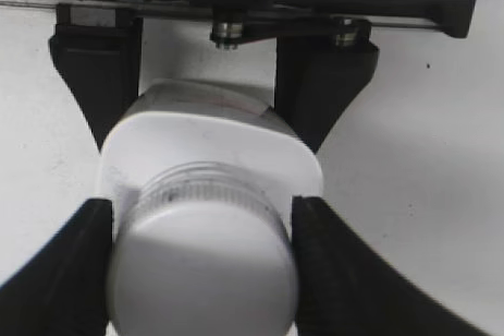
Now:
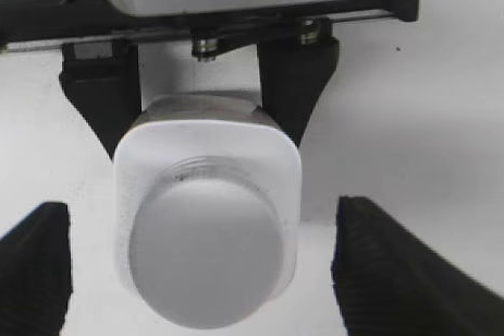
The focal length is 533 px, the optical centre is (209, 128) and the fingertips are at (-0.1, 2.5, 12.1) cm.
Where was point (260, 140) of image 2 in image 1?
[281, 152]
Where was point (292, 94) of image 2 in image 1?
[316, 100]
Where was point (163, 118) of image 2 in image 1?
[168, 108]
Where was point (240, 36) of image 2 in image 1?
[264, 26]
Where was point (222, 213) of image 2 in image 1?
[231, 241]
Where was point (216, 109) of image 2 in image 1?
[227, 106]
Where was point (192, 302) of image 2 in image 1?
out of view
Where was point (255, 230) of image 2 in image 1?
[266, 269]
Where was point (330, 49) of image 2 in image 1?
[368, 56]
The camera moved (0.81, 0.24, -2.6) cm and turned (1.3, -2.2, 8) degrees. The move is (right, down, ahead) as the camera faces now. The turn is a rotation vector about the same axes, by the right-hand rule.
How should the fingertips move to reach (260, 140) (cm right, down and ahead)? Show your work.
Same point in image 1: (281, 152)
Lens distortion: small
With the camera's turn undone = (281, 152) rotated by (-1.3, 2.2, -8) degrees = (305, 153)
Disparity in x = 305 - 260 = 45 px
Pixels from centre = 305 - 209 = 96 px
Depth = (focal length * move right - pixels from centre * move ahead) / disparity = (533 * 0.81 - 96 * (-2.6)) / 45 = (431.73 - (-249.6)) / 45 = 681.33 / 45 = 15.1 cm
Right of the camera = (x - centre x) * depth / focal length = (260 - 209) * 15.1 / 533 = 1.4 cm
Down from the camera = (y - centre y) * depth / focal length = (140 - 128) * 15.1 / 533 = 0.3 cm
From the fingertips = (right, down, depth) - fingertips = (1.4, 0.3, 15.1) - (-0.1, 2.5, 12.1) = (1.5, -2.2, 3.0) cm
Would closing now pinch that exact spot? no
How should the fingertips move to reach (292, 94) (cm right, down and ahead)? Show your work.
Same point in image 1: (316, 100)
Lens distortion: small
With the camera's turn undone = (316, 100) rotated by (-1.3, 2.2, -8) degrees = (333, 96)
Disparity in x = 333 - 292 = 41 px
Pixels from centre = 333 - 209 = 124 px
Depth = (focal length * move right - pixels from centre * move ahead) / disparity = (533 * 0.81 - 124 * (-2.6)) / 41 = (431.73 - (-322.4)) / 41 = 754.13 / 41 = 18.4 cm
Right of the camera = (x - centre x) * depth / focal length = (292 - 209) * 18.4 / 533 = 2.9 cm
Down from the camera = (y - centre y) * depth / focal length = (94 - 128) * 18.4 / 533 = -1.2 cm
From the fingertips = (right, down, depth) - fingertips = (2.9, -1.2, 18.4) - (-0.1, 2.5, 12.1) = (3.0, -3.7, 6.3) cm
Would closing now pinch that exact spot? no
